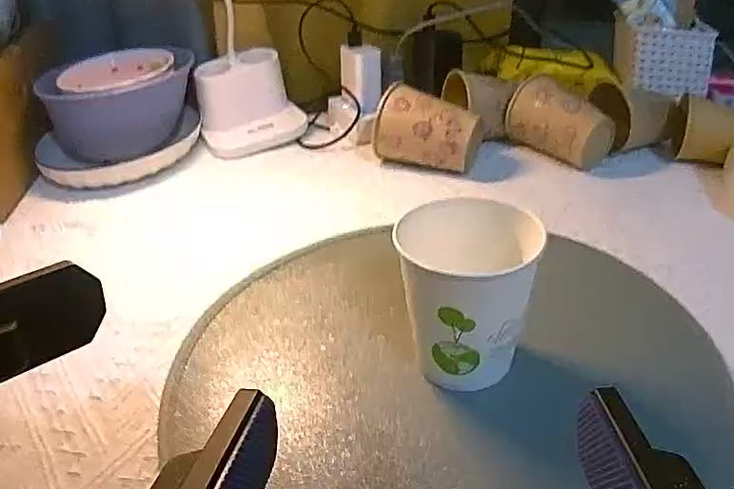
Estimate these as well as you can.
**Question:** How far should the jaws open to grab the white paper cup?
**Answer:** 0.060 meters

**Question:** What distance separates the white paper cup from the camera?
**Answer:** 0.309 meters

**Question:** how long is the white paper cup
**Answer:** 0.096 meters

